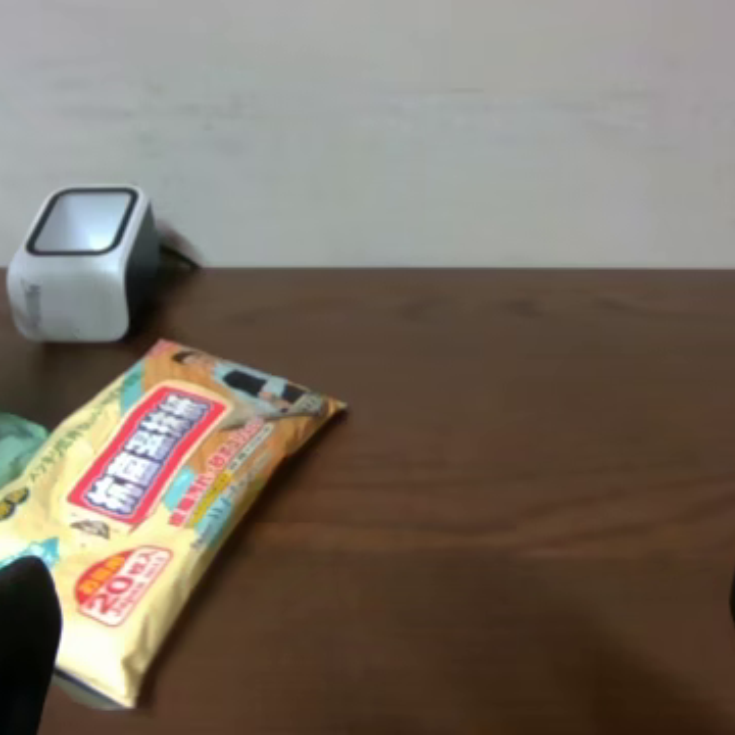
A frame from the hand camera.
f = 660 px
(1) Lateral shift needed to align the end effector with the packet at (x=129, y=499)?
A) right: 0.11m
B) left: 0.11m
Solution: B
(2) how far forward along the gripper's axis is the packet at (x=129, y=499) relative to the finger tips
A) 0.17m
B) 0.09m
Solution: A
